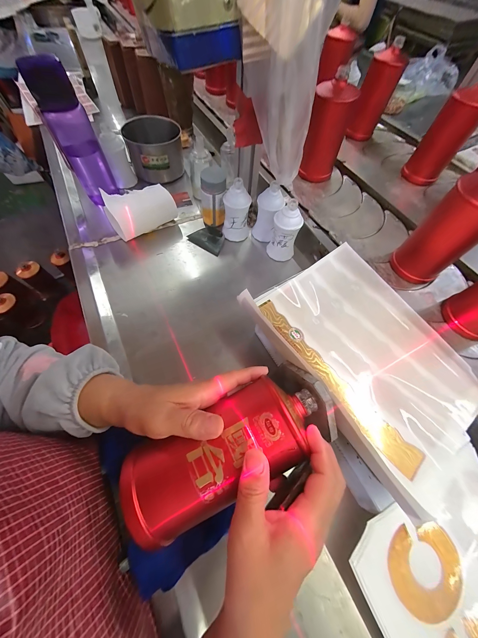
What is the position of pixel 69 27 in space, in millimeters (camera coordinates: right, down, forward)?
(-488, -840, 644)

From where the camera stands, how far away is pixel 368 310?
0.369m

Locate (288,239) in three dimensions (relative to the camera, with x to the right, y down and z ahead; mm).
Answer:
(98, -157, 441)

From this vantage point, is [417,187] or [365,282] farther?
[417,187]

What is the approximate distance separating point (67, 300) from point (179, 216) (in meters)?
0.476

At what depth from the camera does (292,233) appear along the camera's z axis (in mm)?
426

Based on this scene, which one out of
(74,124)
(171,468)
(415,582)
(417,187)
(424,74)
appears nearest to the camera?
(171,468)

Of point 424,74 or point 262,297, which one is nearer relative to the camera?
point 262,297

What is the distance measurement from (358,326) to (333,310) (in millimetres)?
45

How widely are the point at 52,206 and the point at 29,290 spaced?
0.641m

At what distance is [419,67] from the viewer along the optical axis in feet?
2.827

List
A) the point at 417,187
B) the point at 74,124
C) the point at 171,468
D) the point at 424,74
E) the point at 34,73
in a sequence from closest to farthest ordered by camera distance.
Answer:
the point at 171,468, the point at 34,73, the point at 74,124, the point at 417,187, the point at 424,74

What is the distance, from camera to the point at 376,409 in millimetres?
298

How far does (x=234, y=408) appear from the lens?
0.718 ft

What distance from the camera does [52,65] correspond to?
344mm

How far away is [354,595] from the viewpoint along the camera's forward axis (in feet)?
0.816

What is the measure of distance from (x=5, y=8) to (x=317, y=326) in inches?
82.68

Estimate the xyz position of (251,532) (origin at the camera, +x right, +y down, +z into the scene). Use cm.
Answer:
(0.9, 14.9, 15.6)

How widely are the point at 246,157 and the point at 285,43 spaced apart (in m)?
0.187

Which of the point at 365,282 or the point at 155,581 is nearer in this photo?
the point at 155,581

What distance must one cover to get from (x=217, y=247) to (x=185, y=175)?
0.927 ft

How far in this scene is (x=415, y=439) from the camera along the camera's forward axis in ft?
0.902

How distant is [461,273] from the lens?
0.448m
